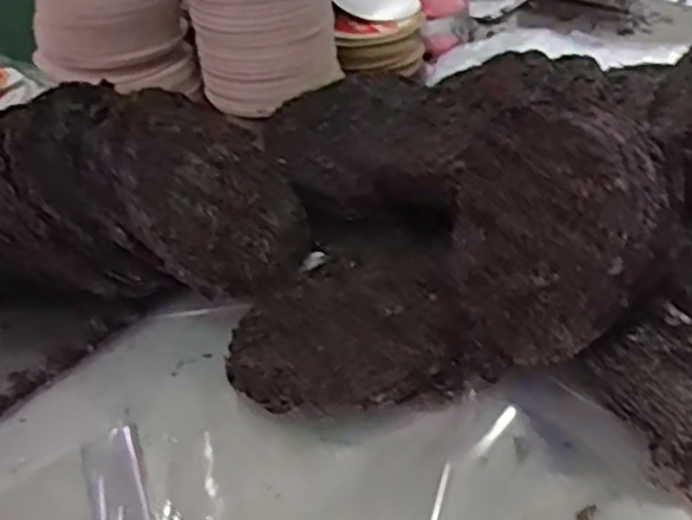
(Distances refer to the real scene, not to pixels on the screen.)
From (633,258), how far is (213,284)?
35.0cm

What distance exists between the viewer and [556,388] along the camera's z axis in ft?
1.900

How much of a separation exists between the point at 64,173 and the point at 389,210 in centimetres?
28.1

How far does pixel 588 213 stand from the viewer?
0.529 metres

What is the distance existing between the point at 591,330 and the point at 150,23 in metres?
0.618

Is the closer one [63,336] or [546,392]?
[546,392]

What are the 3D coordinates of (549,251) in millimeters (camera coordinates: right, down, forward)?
(154, -7, 564)

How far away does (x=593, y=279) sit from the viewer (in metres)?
0.513

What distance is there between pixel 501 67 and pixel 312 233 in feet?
0.820

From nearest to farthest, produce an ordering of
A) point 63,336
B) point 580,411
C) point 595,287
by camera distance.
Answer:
point 595,287, point 580,411, point 63,336

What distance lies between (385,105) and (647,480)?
51.1 centimetres

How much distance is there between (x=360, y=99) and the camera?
2.859 feet

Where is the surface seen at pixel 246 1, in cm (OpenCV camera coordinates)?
(-10.0, -27.2, 84.9)

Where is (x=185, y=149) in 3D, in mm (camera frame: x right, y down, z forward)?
(-137, -97, 719)

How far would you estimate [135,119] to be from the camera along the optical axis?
696 millimetres

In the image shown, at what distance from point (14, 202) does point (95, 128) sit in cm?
9.5

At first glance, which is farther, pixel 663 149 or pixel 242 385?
pixel 242 385

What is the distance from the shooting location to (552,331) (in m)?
0.547

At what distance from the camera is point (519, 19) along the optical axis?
4.047ft

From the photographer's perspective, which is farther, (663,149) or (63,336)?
(63,336)

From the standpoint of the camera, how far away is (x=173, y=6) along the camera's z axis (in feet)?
2.946

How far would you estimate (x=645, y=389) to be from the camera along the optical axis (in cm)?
52.2

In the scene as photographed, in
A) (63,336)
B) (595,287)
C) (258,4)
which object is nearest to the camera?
(595,287)
